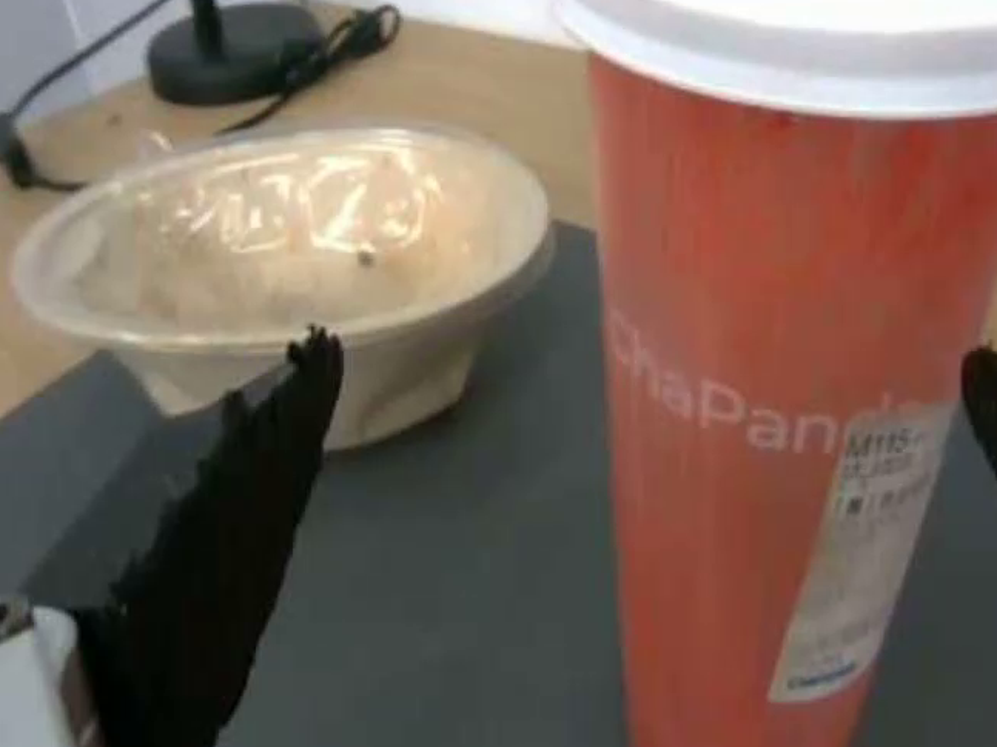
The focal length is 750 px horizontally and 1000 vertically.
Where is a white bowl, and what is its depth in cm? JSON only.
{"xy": [396, 234], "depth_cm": 36.3}
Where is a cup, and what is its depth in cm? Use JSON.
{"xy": [828, 76], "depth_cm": 9.7}
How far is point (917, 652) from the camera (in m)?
0.259
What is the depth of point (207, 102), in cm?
60.0
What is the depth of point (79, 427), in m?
0.341
